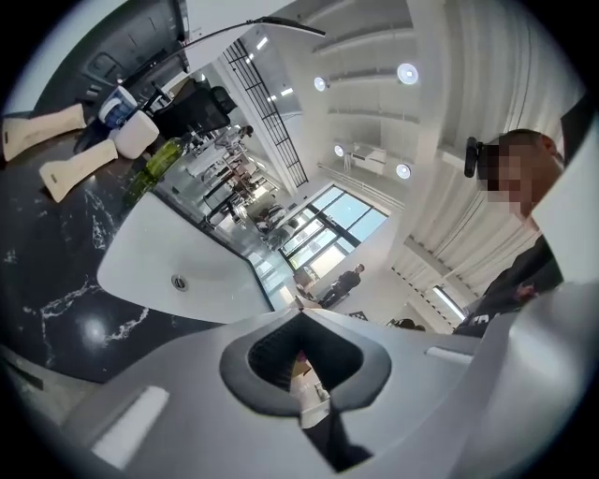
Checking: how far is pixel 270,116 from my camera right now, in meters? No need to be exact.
4.14 m
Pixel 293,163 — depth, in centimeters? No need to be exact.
573 cm
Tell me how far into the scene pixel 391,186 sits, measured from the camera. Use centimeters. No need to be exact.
432 cm
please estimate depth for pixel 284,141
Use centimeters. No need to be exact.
494 cm
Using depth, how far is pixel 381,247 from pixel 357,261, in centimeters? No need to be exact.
90 cm
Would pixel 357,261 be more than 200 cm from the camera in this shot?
yes
